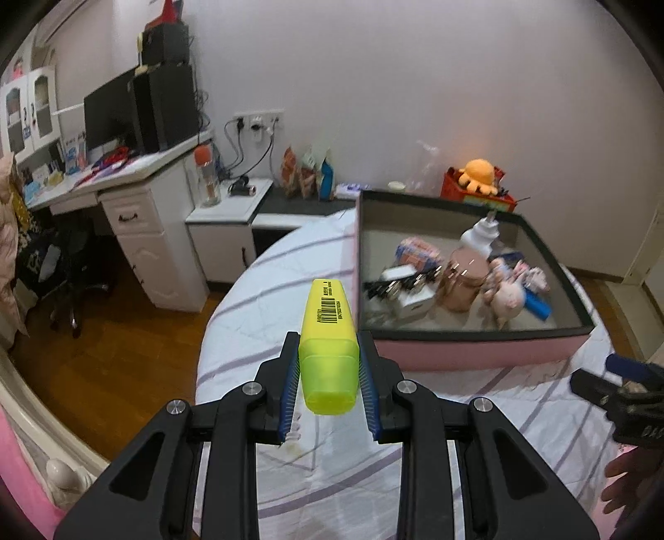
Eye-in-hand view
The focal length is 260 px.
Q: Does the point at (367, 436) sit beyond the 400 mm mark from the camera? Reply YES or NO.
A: NO
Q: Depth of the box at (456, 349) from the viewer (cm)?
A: 17.5 cm
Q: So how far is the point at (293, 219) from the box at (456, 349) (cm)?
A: 88.8 cm
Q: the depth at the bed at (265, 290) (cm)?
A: 27.2 cm
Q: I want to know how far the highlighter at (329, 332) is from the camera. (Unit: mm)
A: 109 mm
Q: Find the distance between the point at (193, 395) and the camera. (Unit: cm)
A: 83.3 cm
